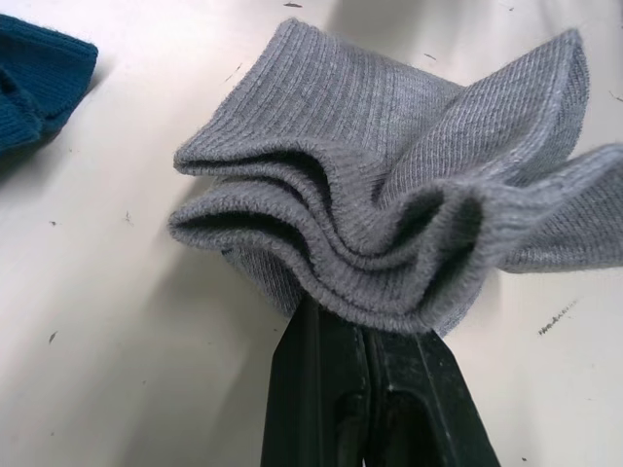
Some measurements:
Give the depth of point x=579, y=382 relative to the camera.
11.4 cm
Distance of point x=574, y=322 from the lens?
12.1 cm
How far back from the lens is point x=383, y=249?
6.4 cm
Camera-to-point x=238, y=389 range?
9.8 cm
is point x=197, y=46 behind point x=287, y=289 depth-wise
Return a boolean.
true
Quick one: depth of point x=140, y=316?
10.2 cm
